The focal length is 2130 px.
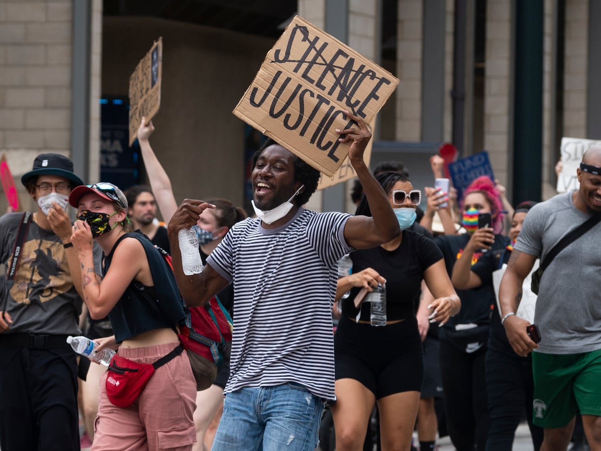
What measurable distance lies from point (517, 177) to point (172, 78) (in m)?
6.71

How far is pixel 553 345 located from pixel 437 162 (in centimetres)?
788

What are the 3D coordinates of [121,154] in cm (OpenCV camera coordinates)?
(-307, -121, 3668)

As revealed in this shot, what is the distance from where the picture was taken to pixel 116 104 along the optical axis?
36.9 meters

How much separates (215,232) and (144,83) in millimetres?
1462

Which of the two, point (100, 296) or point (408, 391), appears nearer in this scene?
point (100, 296)

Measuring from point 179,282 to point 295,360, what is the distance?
902 mm

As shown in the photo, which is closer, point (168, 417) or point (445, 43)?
point (168, 417)

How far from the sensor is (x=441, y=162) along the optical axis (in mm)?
20379

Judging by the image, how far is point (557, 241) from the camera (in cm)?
1264

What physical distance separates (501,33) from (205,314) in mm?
28309

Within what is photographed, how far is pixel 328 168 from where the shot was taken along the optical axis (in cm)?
922

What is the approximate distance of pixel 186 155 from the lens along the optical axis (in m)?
38.0

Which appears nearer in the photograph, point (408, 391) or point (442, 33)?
point (408, 391)

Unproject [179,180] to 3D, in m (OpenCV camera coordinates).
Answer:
(-2.15, -0.81, 37.87)

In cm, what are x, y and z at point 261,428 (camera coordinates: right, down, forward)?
(-17, 86, 899)

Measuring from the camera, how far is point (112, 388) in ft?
33.9

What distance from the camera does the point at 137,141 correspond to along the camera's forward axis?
124 ft

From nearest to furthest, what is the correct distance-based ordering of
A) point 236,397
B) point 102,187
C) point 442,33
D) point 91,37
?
point 236,397 < point 102,187 < point 91,37 < point 442,33

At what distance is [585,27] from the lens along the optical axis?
45454mm

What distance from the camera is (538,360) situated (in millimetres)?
12996

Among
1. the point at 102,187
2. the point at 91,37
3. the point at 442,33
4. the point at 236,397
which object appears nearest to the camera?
the point at 236,397

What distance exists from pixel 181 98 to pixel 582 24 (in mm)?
11512
